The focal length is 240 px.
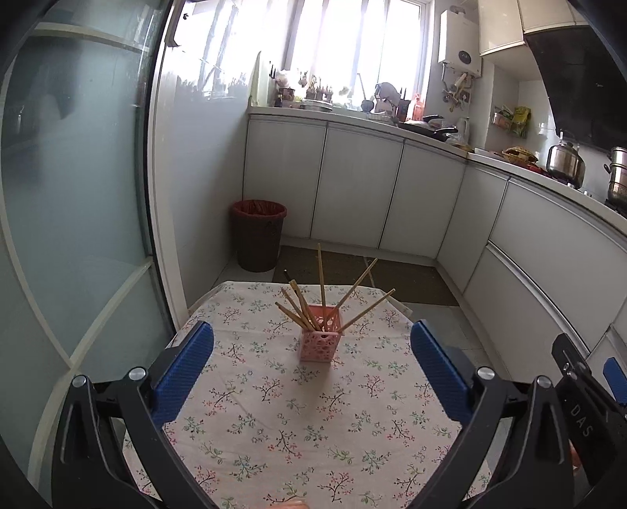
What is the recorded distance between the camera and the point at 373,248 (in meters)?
1.393

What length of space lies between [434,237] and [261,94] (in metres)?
1.291

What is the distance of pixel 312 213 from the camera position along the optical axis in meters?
1.297

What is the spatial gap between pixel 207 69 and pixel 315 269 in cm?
103.5

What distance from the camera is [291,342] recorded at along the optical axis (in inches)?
19.79

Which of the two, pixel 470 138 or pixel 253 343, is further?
pixel 470 138

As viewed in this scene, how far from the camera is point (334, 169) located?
1173mm

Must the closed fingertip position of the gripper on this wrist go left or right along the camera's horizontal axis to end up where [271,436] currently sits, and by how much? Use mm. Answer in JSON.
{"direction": "left", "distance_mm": 69}

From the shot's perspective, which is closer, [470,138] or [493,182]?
[493,182]

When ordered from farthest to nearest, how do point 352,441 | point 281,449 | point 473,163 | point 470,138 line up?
point 470,138, point 473,163, point 352,441, point 281,449

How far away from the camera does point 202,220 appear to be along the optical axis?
82.0cm

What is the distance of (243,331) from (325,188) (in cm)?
91.5

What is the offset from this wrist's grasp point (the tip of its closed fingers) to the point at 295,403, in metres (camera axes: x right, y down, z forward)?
(-0.033, 0.226, 0.242)

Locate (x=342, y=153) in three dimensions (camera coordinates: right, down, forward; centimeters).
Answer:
(14.4, -51.8, 112.9)

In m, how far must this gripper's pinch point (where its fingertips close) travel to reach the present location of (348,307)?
0.503

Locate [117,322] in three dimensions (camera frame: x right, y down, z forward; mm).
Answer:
(-316, 105, 283)

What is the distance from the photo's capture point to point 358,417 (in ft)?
1.169

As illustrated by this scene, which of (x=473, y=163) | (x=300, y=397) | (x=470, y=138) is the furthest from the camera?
(x=470, y=138)

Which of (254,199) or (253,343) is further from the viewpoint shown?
(254,199)

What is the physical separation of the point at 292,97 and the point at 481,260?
1.568m

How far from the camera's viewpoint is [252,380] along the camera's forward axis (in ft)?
1.309

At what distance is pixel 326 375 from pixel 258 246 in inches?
30.17

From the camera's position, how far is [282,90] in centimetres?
139.8

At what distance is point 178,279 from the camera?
1.570 ft

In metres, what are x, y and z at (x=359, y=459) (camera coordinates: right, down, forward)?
(0.073, 0.328, 0.282)

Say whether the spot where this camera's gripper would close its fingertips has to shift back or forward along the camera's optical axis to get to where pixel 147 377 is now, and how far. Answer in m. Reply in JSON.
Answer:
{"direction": "back", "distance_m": 0.070}

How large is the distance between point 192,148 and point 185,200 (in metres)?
0.166
